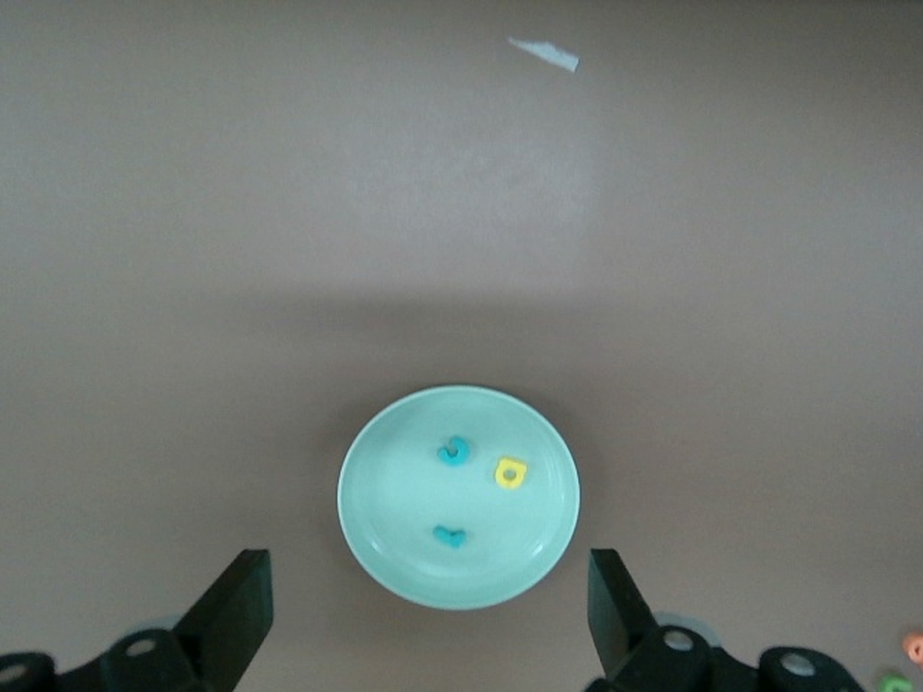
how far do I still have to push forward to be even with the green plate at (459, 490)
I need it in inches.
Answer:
12.0 in more.
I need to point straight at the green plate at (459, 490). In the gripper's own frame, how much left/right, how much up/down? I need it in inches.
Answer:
You'd move 0.2 in to the right and 3.2 in down.
